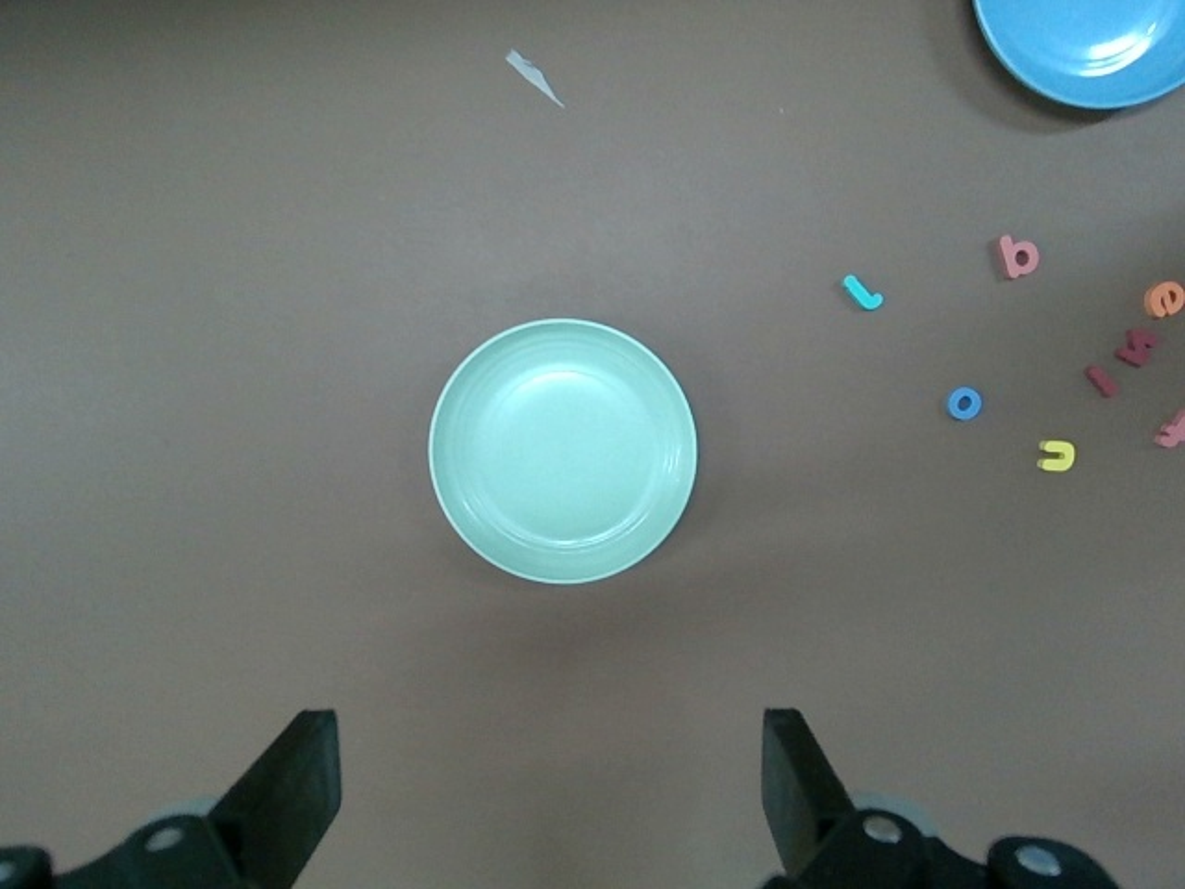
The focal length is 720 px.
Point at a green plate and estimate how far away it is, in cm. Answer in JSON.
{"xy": [563, 452], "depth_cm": 55.1}
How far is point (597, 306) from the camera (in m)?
0.542
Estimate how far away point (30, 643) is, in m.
0.573
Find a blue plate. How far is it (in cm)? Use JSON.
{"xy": [1095, 36], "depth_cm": 51.5}
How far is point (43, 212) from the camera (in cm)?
53.1
